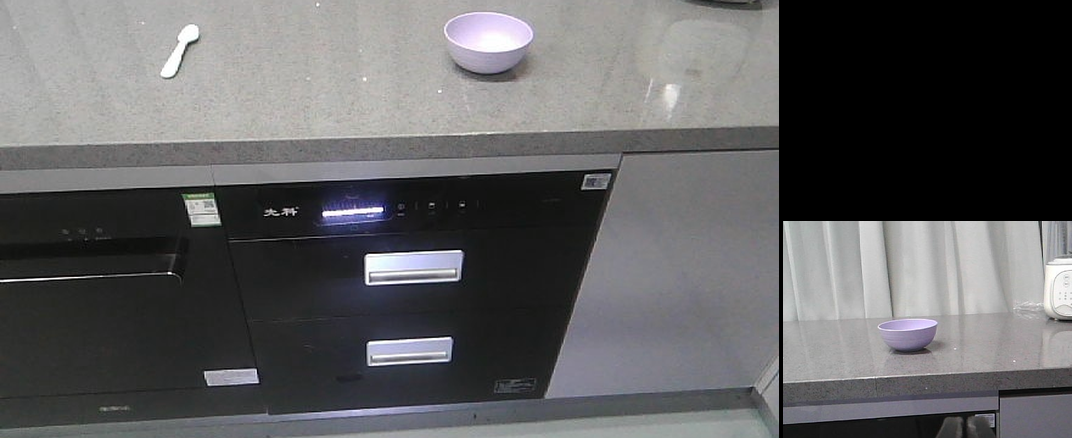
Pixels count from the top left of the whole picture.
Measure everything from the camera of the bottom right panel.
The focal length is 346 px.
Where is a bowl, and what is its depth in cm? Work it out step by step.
Pixel: (908, 334)
Opposite edges: (881, 335), (935, 335)
Apparent size = 935 - 881 = 54 px
True size ≈ 11.6 cm
Distance from the camera = focal length * true size / apparent size = 346 * 11.6 / 54 = 74.3 cm
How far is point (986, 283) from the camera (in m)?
1.216
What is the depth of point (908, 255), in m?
1.195
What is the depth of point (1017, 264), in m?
1.226
